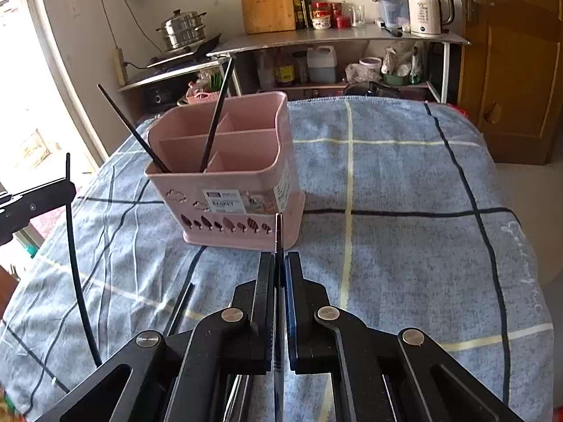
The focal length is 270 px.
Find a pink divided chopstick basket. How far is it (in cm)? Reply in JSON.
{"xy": [227, 205], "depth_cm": 26.7}
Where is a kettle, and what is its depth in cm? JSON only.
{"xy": [424, 2], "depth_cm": 78.2}
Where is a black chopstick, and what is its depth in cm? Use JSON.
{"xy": [161, 166], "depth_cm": 28.1}
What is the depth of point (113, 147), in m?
1.405
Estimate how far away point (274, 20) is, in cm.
131.9
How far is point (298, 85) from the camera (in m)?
1.490
